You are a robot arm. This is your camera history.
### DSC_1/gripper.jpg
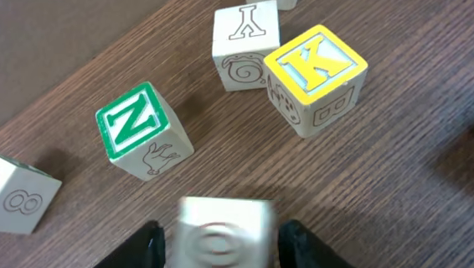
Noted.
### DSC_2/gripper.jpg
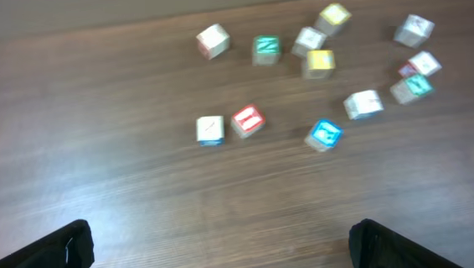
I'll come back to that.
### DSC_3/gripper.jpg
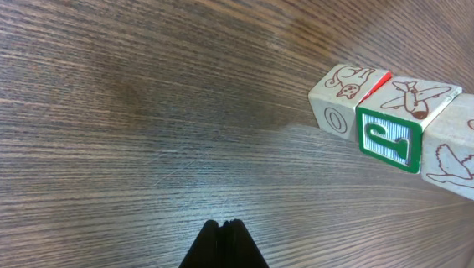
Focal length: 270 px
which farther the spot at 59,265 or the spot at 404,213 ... spot at 404,213
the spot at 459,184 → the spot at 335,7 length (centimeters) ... 10
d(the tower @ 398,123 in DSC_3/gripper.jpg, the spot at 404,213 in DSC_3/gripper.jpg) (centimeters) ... 25
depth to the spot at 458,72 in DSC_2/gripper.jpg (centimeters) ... 44
